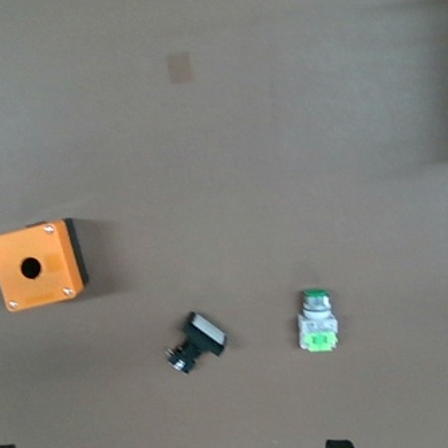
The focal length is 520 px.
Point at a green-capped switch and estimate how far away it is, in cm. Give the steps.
Pixel: (318, 325)
Edge pixels: (317, 289), (317, 352)
Size in pixels = 352 - 289 = 63 px
Actual size ~ 6.8 cm
Distance from the camera = focal length * actual size / size in pixels = 520 * 6.8 / 63 = 56.1 cm
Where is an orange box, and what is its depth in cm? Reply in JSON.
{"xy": [38, 264], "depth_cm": 51.7}
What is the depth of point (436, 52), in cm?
53.0
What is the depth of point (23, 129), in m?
0.547
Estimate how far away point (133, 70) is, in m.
0.535
